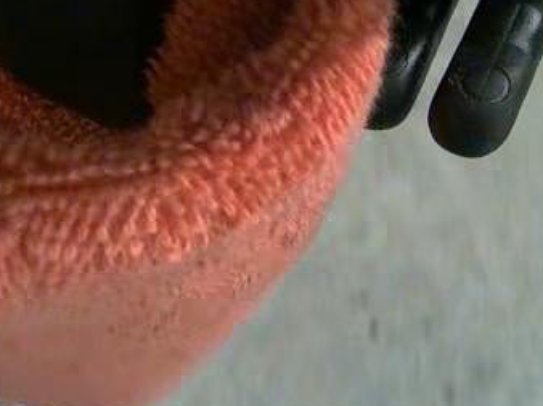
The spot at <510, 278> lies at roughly 47.8 centimeters from the camera.
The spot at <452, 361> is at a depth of 48.6 centimeters.
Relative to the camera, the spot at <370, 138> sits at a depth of 47.6 centimeters.
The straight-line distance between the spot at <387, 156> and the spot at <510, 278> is 12.9 centimeters.
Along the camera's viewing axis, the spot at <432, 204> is 47.8 centimeters out.
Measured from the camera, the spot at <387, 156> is 47.7 centimeters away.
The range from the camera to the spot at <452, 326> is 48.4 centimeters.
